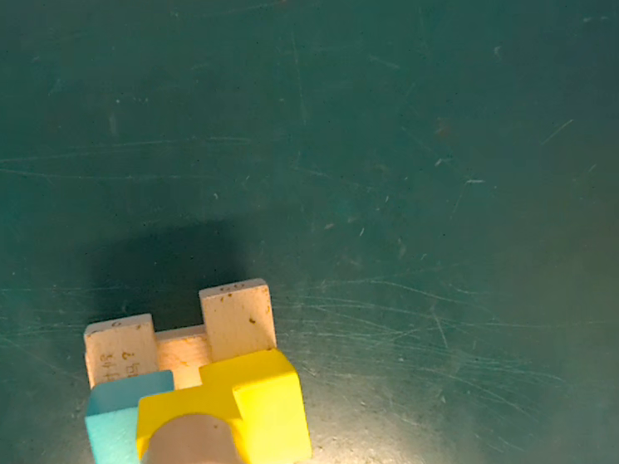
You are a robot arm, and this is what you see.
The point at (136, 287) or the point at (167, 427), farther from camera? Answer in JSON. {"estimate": "point at (136, 287)"}
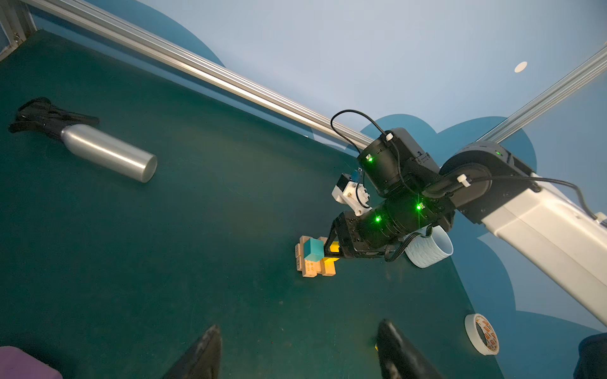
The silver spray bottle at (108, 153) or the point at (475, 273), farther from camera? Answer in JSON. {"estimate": "point at (475, 273)"}
